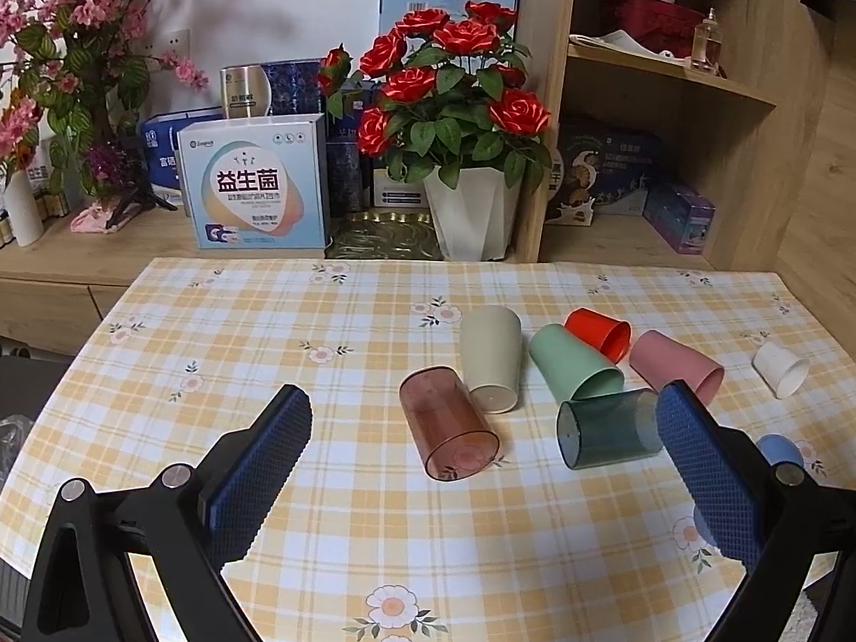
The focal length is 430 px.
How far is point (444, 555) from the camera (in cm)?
29.4
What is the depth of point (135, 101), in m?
0.770
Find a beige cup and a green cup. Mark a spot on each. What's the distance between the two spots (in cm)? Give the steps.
Beige cup: pixel (492, 366), depth ≈ 42.7 cm
Green cup: pixel (572, 371), depth ≈ 41.9 cm
Gap in the image plane ≈ 8.1 cm
Depth gap = 42.7 − 41.9 = 0.8 cm
Total distance = √(gap in the image plane² + depth gap²) = √(8.1² + 0.8²) = 8.1 cm
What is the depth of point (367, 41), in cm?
83.0
